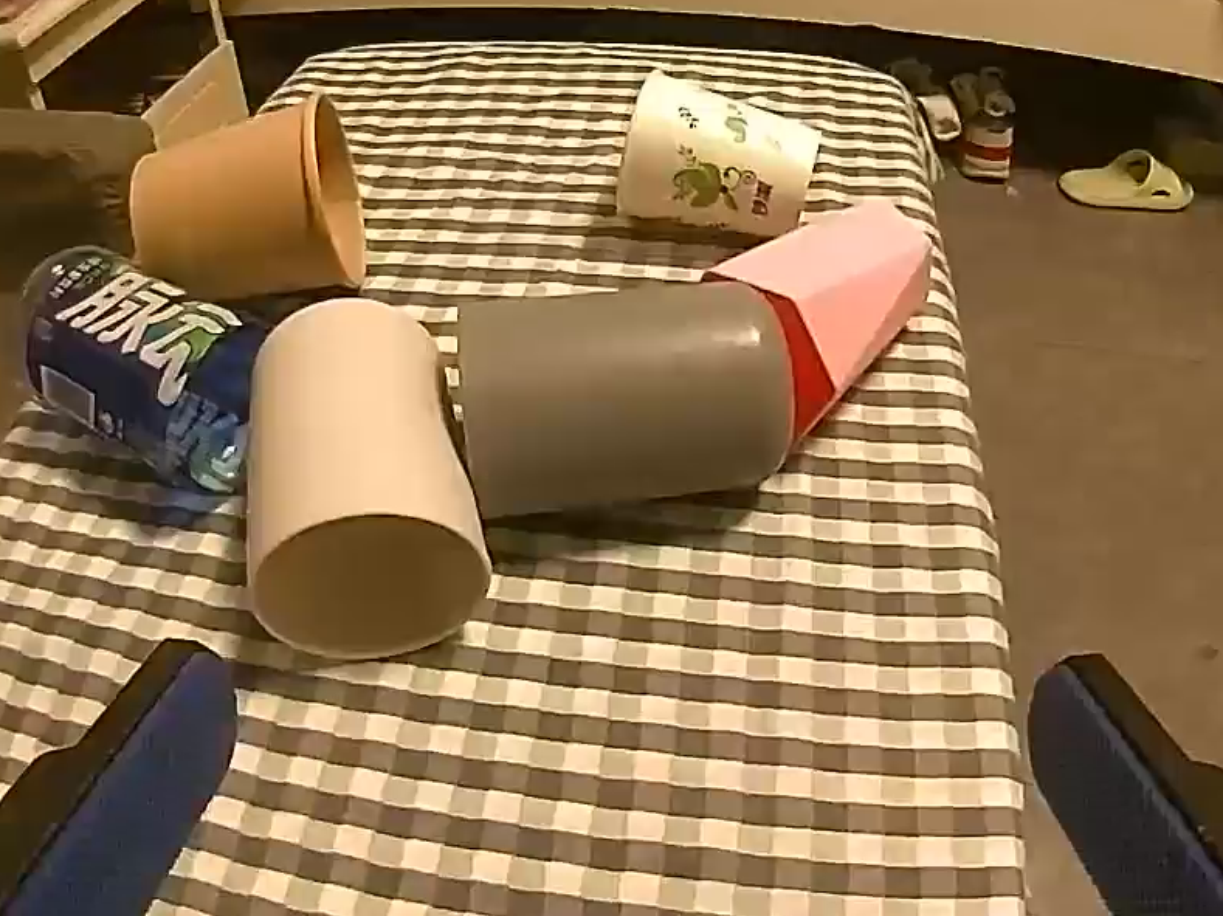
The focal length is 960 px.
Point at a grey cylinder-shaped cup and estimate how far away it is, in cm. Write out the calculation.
Pixel: (633, 394)
Opposite edges: (459, 411), (789, 381)
Apparent size = sqrt((789 - 459)^2 + (411 - 381)^2) = 331 px
Physical size: about 10.1 cm
Depth = focal length * physical size / apparent size = 960 * 10.1 / 331 = 29.3 cm
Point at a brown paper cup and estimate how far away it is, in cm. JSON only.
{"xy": [236, 213], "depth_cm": 35.9}
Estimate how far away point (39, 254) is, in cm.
74.8
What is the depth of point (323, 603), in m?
0.261
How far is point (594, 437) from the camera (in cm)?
28.7
